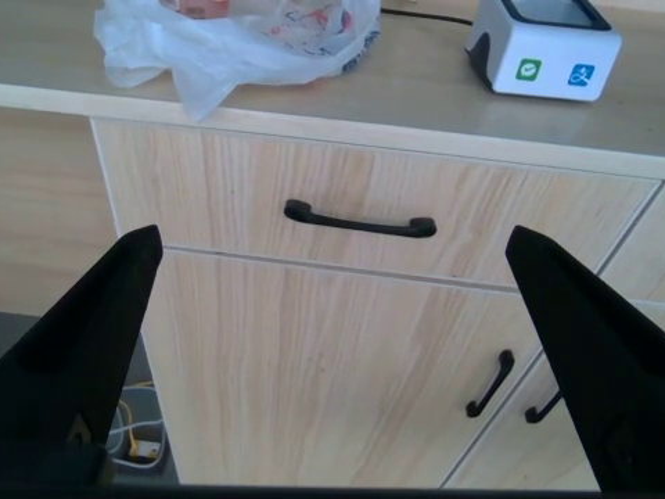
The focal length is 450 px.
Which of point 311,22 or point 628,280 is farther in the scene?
point 311,22

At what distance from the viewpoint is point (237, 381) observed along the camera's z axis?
23.80 inches

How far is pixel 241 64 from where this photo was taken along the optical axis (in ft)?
1.076

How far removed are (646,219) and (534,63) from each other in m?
0.166

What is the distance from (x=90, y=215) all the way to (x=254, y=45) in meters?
0.866

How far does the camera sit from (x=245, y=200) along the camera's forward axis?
413 millimetres

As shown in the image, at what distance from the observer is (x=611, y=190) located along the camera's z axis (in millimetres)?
393

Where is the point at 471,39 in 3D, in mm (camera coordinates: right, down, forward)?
(143, -215, 483)

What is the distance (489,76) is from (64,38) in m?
0.407

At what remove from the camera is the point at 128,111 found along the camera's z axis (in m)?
0.358

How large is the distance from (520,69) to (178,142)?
0.302 metres

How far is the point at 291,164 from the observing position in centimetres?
38.7

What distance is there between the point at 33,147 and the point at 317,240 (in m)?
0.816

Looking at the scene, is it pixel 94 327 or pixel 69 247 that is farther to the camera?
pixel 69 247

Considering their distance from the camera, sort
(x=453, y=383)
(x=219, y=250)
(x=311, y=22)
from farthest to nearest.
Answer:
(x=453, y=383) → (x=311, y=22) → (x=219, y=250)

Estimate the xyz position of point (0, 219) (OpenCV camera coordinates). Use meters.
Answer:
(-0.800, -0.072, 1.067)

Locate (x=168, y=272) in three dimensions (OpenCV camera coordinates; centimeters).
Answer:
(-17.3, 2.5, 47.8)

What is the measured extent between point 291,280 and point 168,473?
830 mm

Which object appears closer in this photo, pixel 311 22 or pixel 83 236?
pixel 311 22

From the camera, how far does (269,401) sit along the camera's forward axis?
63.1cm

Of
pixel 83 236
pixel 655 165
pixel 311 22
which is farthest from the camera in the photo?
pixel 83 236

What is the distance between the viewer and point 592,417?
95mm

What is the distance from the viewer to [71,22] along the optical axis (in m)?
0.473
